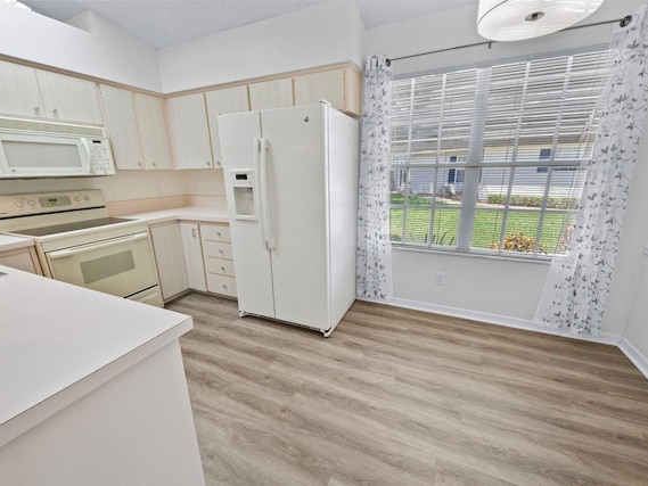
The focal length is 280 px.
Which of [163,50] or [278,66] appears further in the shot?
[163,50]

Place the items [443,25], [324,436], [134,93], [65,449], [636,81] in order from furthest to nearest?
1. [134,93]
2. [443,25]
3. [636,81]
4. [324,436]
5. [65,449]

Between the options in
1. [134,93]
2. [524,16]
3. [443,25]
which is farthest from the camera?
[134,93]

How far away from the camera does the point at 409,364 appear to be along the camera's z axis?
2047mm

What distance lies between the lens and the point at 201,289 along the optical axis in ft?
10.3

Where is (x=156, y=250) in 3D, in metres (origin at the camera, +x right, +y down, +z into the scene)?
(-1.65, 0.08, 2.77)

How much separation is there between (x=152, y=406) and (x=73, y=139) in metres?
2.60

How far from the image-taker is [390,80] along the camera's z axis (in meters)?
2.43

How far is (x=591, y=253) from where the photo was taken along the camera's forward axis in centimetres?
208

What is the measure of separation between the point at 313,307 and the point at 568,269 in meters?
2.07

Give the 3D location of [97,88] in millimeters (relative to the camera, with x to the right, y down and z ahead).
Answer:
(-2038, -1395, 2533)

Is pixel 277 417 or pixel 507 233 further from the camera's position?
pixel 507 233

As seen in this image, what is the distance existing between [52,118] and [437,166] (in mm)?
3255

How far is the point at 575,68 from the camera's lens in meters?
1.98

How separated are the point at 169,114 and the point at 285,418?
3.23 m

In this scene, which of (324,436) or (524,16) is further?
(324,436)

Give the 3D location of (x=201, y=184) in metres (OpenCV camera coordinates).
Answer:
(-1.55, -0.73, 3.53)

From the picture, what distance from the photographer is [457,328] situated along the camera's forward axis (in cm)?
248

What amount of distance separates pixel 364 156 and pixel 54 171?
2586 mm

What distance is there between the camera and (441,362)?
6.75ft

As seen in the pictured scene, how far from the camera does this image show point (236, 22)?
8.12 feet

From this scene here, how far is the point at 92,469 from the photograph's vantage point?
0.66 m

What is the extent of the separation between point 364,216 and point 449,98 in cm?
125
